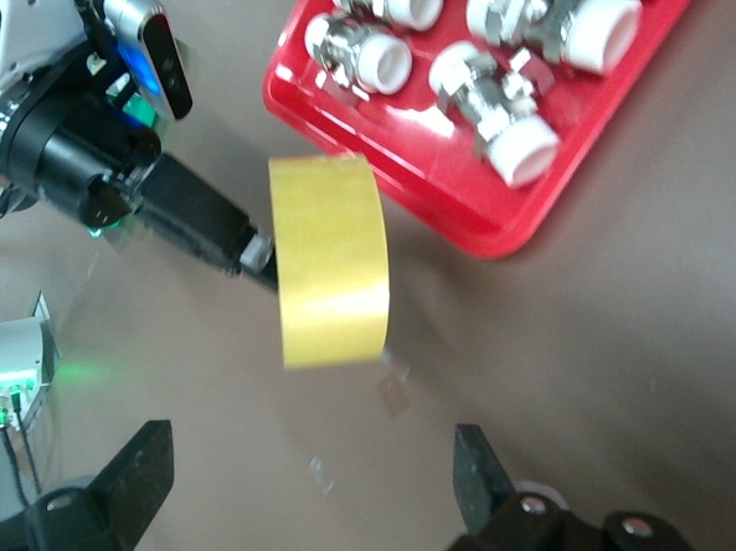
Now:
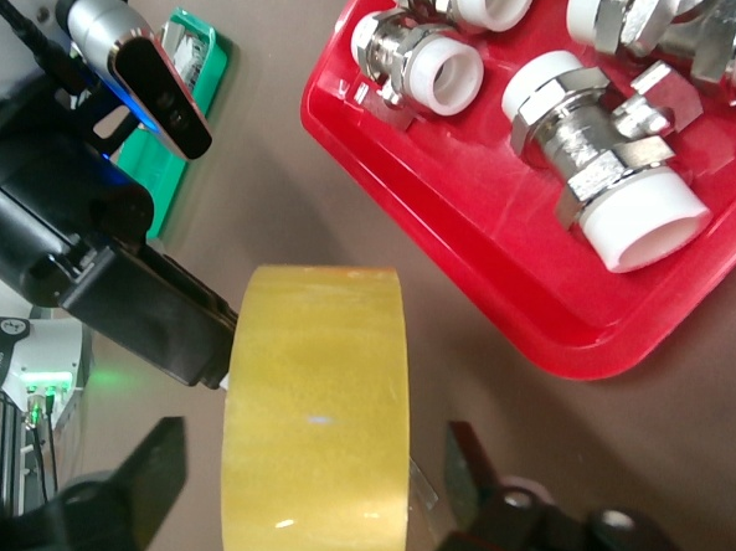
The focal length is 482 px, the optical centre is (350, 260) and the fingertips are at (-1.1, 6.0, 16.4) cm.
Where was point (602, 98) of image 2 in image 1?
[494, 74]
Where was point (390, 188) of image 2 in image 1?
[348, 148]
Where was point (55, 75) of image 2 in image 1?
[95, 42]
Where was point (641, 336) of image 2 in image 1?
[529, 223]
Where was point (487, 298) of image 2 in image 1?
[429, 215]
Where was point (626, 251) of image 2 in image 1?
[516, 169]
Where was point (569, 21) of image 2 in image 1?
[468, 23]
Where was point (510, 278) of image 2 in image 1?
[445, 200]
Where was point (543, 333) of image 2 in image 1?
[468, 230]
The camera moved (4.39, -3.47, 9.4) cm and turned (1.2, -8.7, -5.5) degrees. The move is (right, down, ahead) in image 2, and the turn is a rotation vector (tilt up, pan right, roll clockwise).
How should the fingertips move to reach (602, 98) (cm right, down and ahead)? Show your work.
In image 1: (494, 74)
Lens distortion: small
Corrected for the turn = (494, 74) rotated by (-1.2, 8.7, 5.5) degrees = (595, 93)
Shift in x = 595 - 602 = -7 px, too small to triangulate
Depth by eye ~ 20.7 cm
Right of the camera = (x - centre x) * depth / focal length = (602 - 350) * 20.7 / 482 = 10.8 cm
Down from the camera = (y - centre y) * depth / focal length = (98 - 260) * 20.7 / 482 = -7.0 cm
Offset = (right, down, depth) - fingertips = (10.8, -7.0, 20.7) - (-1.1, 6.0, 16.4) = (11.9, -13.0, 4.3) cm
Between the fingers? no
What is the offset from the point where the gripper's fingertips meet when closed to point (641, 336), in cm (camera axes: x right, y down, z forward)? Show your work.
In image 1: (529, 223)
Lens distortion: small
Corrected for the turn = (529, 223) rotated by (-1.2, 8.7, 5.5) degrees = (620, 253)
Shift in y = 253 - 336 = -83 px
Pixels from centre = 253 - 260 = -7 px
Depth = (focal length * move down - pixels from centre * move ahead) / shift = (482 * (-3.47) - (-7) * 9.4) / (-83) = (-1672.54 - (-65.8)) / (-83) = -1606.74 / (-83) = 19.4 cm
Right of the camera ~ 11.9 cm
Down from the camera ~ 3.1 cm
Offset = (right, down, depth) - fingertips = (11.9, 3.1, 19.4) - (-1.1, 6.0, 16.4) = (13.0, -2.9, 3.0) cm
Between the fingers? no
